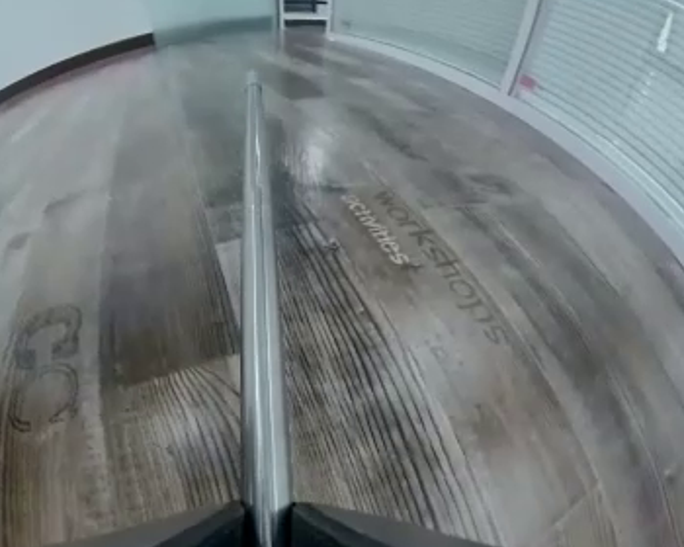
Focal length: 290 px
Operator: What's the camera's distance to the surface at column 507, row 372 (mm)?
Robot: 187 mm
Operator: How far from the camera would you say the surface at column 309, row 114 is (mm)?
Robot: 465 mm
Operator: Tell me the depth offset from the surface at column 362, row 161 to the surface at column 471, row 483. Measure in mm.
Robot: -224 mm
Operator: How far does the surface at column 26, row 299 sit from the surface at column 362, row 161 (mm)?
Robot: 375 mm
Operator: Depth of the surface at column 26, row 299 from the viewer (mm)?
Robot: 167 mm
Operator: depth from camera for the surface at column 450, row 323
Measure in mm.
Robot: 206 mm
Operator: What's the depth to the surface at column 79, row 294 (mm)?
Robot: 179 mm
